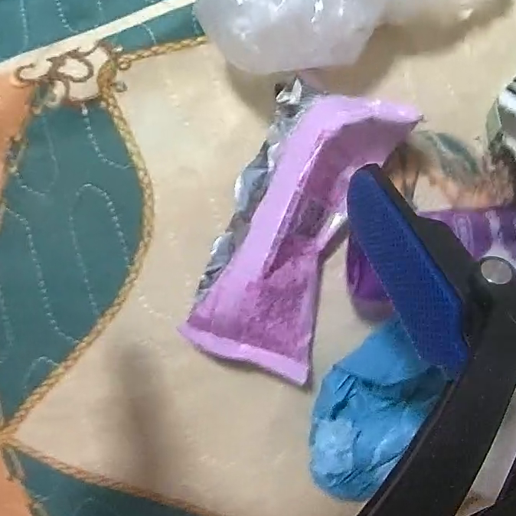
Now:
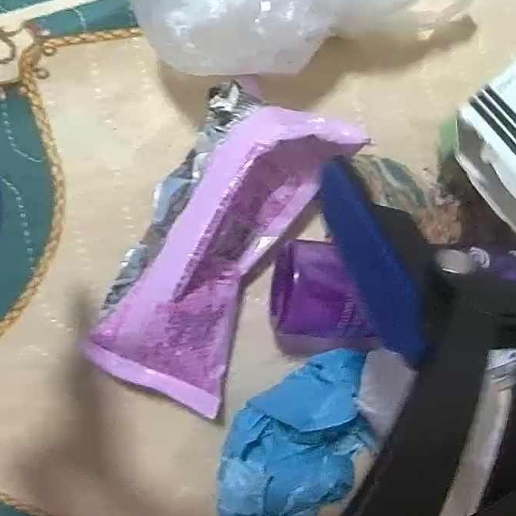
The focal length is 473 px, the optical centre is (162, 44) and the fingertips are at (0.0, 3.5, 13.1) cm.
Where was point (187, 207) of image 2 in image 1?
[266, 193]
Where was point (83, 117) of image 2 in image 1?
[162, 123]
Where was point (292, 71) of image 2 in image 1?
[348, 61]
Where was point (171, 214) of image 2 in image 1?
[253, 202]
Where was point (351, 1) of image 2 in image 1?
out of view
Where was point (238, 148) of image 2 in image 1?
[307, 136]
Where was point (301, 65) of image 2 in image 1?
[355, 54]
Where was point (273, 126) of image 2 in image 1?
[336, 113]
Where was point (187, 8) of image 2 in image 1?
[249, 15]
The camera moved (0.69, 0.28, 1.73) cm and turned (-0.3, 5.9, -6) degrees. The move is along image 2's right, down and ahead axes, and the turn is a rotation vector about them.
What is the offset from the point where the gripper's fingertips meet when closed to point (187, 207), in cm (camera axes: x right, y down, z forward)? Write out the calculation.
Match in image 1: (266, 193)
Lens distortion: too large to triangulate
Depth ≈ 13.8 cm
Right of the camera ≈ 0.8 cm
Down from the camera ≈ 5.0 cm
From the fingertips = (right, down, depth) - fingertips = (0.8, 5.0, 13.8) - (0.0, 3.5, 13.1) = (0.8, 1.5, 0.7) cm
Between the fingers? maybe
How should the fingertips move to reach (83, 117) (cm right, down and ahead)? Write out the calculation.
Match in image 1: (162, 123)
Lens distortion: too large to triangulate
Depth ≈ 17.7 cm
Right of the camera = (x - centre x) * depth / focal length = (83 - 162) * 17.7 / 473 = -3.0 cm
Down from the camera = (y - centre y) * depth / focal length = (117 - 44) * 17.7 / 473 = 2.7 cm
From the fingertips = (right, down, depth) - fingertips = (-3.0, 2.7, 17.7) - (0.0, 3.5, 13.1) = (-3.0, -0.8, 4.6) cm
Between the fingers? no
